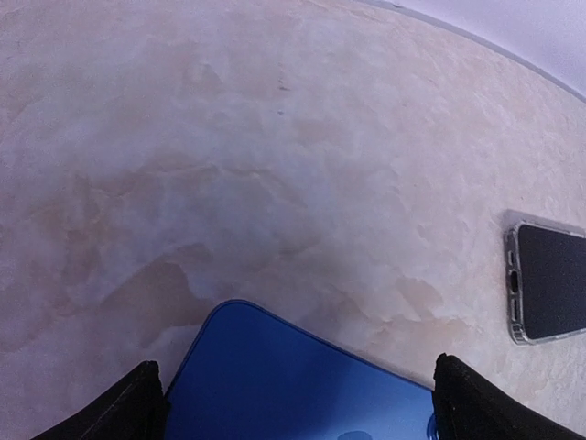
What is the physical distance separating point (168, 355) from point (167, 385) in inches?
0.45

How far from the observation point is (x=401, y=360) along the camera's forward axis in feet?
0.418

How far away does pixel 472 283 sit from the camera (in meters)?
0.150

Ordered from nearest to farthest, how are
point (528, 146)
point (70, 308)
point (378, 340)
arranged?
point (70, 308) → point (378, 340) → point (528, 146)

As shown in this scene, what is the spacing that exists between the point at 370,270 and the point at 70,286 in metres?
0.121

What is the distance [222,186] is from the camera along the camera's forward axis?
0.127 meters

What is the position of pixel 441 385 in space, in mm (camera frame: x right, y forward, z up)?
(48, 88, -53)

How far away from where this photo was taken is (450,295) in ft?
0.471

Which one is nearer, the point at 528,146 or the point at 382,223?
the point at 382,223

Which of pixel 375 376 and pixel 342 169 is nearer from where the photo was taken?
pixel 375 376

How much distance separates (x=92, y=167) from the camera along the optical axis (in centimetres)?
11.4

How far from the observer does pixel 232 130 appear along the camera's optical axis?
0.444ft

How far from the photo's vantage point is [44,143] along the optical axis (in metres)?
0.109

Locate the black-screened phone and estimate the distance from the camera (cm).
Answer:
(549, 285), 15.6 cm

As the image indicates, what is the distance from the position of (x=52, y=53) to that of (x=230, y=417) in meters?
0.189

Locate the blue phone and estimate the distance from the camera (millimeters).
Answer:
[293,386], 107 millimeters

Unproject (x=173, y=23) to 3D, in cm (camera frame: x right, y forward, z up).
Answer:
(-6.5, 14.4, 10.6)

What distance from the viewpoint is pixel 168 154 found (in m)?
0.125

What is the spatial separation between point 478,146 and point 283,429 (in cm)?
19.1
